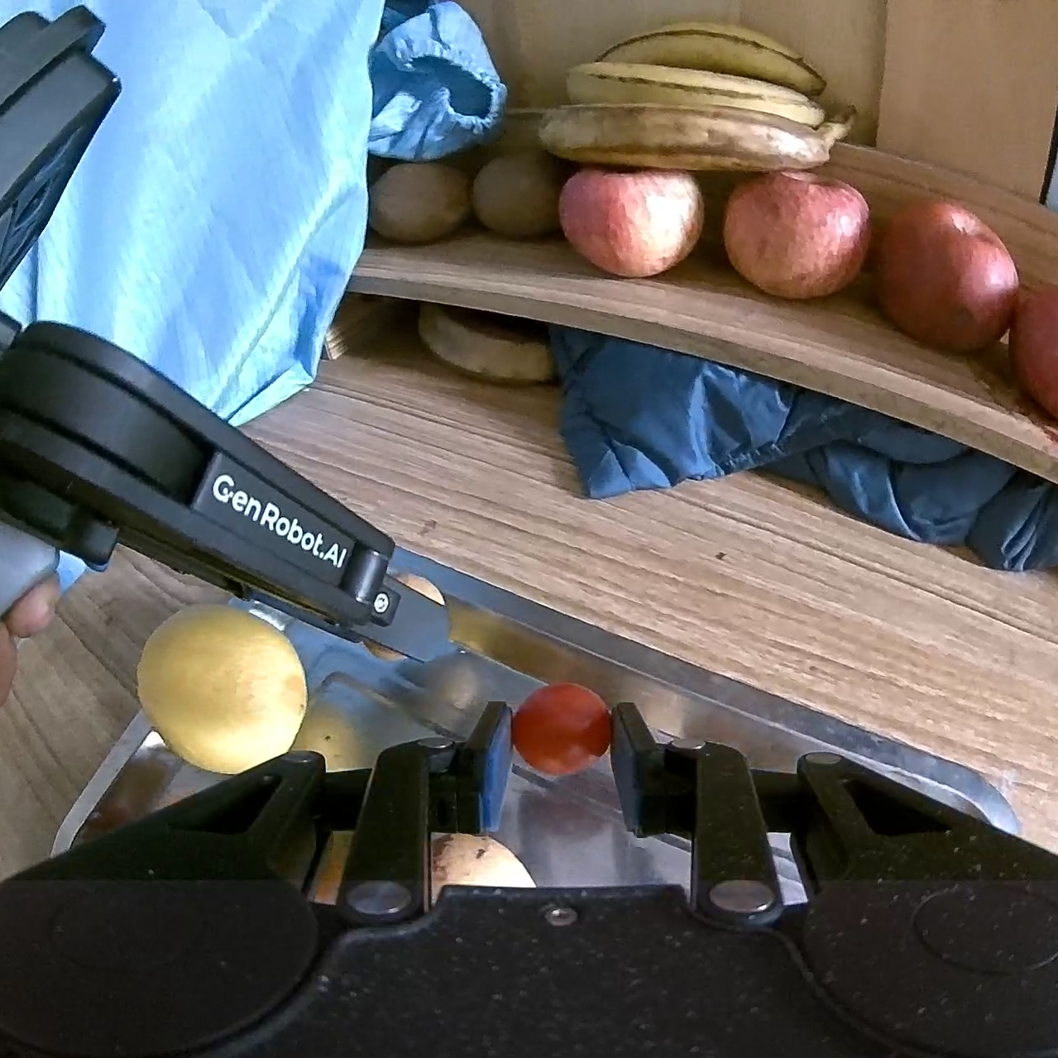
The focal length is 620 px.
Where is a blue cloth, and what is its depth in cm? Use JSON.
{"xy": [648, 416], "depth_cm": 25.7}
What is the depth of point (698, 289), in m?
0.256
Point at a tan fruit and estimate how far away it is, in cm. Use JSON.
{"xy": [593, 83], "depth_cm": 22.4}
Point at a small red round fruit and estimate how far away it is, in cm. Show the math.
Position in the image: (561, 725)
Edge pixels: (561, 683), (561, 775)
Size in the image = 775 − 683 = 92 px
True size ≈ 2.2 cm
Distance from the camera = focal length × true size ÷ size in the image = 620 × 2.2 ÷ 92 = 14.8 cm
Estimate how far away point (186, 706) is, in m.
0.163
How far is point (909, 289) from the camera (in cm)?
20.6
